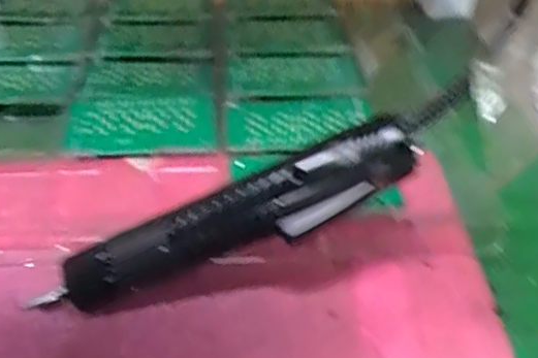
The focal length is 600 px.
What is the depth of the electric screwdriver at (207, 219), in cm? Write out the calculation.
Edges: (29, 306), (409, 137)
True span across the view ≈ 22.0 cm
Span in pixels = √((409 - 29)² + (306 - 137)²) = 416 px
Distance from the camera = focal length × true span / span in pixels = 600 × 22.0 / 416 = 31.7 cm
